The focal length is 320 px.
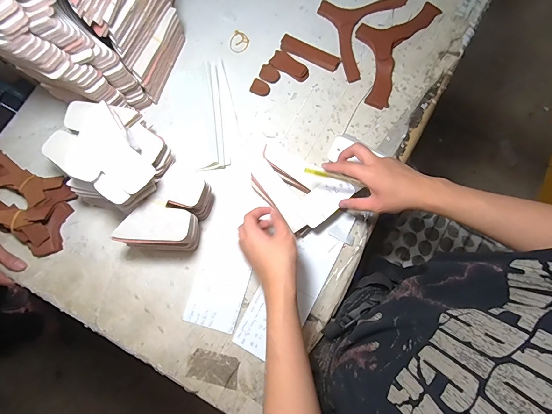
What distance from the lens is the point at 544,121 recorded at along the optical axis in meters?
1.562

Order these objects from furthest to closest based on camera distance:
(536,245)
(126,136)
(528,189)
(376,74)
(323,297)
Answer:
(528,189)
(376,74)
(323,297)
(126,136)
(536,245)

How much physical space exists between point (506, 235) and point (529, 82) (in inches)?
63.99

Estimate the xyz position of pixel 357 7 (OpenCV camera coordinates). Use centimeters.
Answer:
(17.0, -41.7, 67.1)

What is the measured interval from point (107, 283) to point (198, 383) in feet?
0.774

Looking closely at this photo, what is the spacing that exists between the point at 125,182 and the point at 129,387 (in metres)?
1.316

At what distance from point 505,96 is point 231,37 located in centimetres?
151.4

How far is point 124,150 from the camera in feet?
1.597

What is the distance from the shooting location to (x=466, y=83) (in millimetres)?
1580

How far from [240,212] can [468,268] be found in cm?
37.9

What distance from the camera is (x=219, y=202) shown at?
1.982 ft

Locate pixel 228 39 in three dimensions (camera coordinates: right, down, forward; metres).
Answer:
(-0.101, -0.353, 0.679)

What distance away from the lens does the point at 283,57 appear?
66.0 centimetres

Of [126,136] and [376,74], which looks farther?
[376,74]

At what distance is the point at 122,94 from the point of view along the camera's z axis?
583 mm

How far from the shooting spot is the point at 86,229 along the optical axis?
59.3 centimetres

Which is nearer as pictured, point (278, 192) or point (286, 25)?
point (278, 192)

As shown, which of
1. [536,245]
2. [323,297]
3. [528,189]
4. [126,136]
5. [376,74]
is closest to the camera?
[536,245]

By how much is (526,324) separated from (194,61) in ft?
2.214

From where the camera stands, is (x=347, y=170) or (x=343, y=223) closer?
(x=347, y=170)

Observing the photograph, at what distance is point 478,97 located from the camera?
157.3cm

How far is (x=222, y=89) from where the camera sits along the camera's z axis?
0.638 metres

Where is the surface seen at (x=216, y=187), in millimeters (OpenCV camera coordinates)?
(-112, -38, 609)
